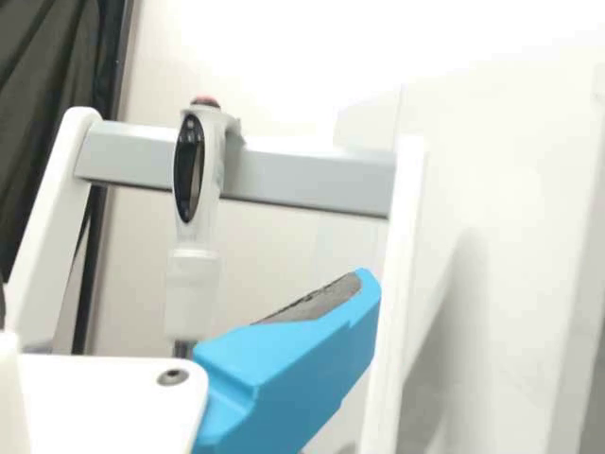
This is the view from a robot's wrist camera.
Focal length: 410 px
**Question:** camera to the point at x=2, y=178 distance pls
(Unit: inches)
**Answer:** Maybe 40.3 in.

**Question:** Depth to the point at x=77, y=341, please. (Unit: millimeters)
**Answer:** It's roughly 1131 mm from the lens.

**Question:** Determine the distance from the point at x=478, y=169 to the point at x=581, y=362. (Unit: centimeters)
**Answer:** The distance is about 14.8 cm.

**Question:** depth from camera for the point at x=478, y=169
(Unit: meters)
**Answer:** The camera is 0.322 m from the point at x=478, y=169.

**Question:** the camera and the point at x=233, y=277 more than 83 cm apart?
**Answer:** Yes.

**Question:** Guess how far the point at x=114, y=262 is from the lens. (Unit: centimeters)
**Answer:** Maybe 112.4 cm.

